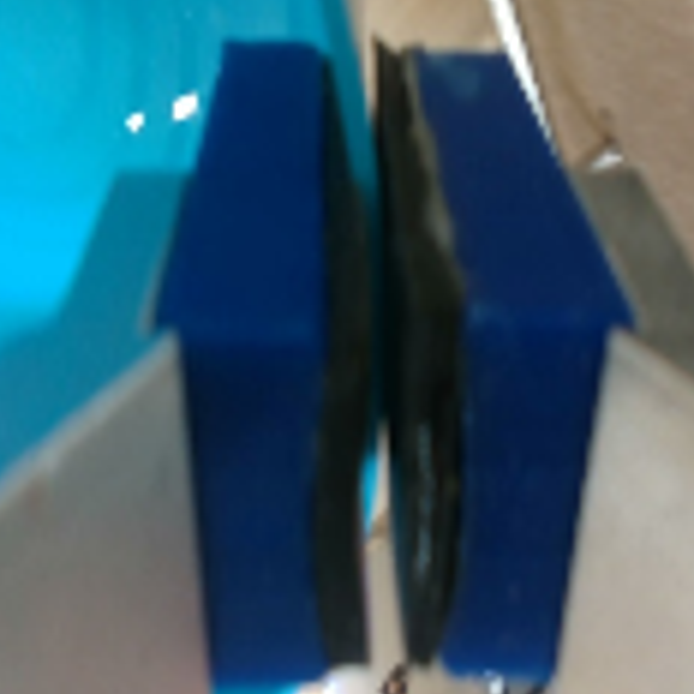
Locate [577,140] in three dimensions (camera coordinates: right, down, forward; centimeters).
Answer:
(21.4, -14.4, 69.1)

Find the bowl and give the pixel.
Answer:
[74, 224]

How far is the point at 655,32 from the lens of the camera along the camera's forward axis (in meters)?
0.588

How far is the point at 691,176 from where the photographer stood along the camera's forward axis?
2.307 feet

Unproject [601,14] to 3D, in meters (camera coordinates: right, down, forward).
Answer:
(0.211, -0.207, 0.619)

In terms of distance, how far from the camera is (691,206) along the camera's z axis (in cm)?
73.2

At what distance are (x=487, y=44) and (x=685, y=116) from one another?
171mm

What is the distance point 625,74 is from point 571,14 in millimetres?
62

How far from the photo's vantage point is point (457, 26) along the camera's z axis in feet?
2.081

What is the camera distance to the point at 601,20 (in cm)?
62.5

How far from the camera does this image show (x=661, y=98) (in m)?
0.629

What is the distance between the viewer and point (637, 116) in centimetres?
67.4

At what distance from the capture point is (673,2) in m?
0.556
